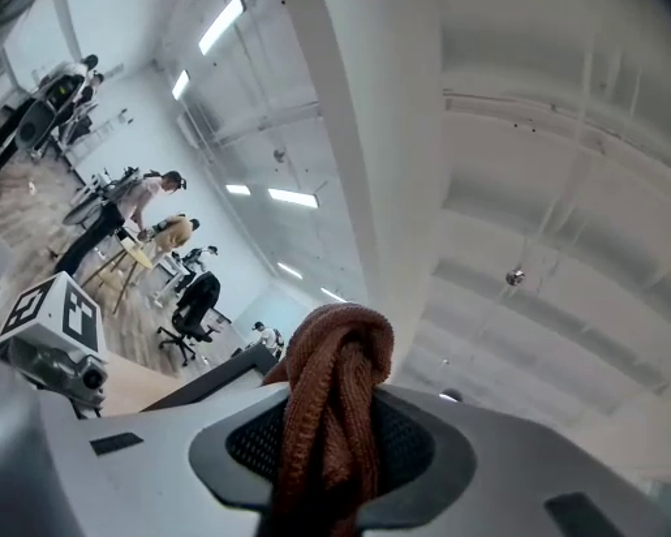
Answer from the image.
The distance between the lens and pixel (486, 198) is 2.035 m.
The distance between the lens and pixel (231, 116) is 3.542 m.
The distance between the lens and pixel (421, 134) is 1.389 m.
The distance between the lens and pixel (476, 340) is 3.854 m.
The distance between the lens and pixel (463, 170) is 2.007 m.
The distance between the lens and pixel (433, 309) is 4.332 m.
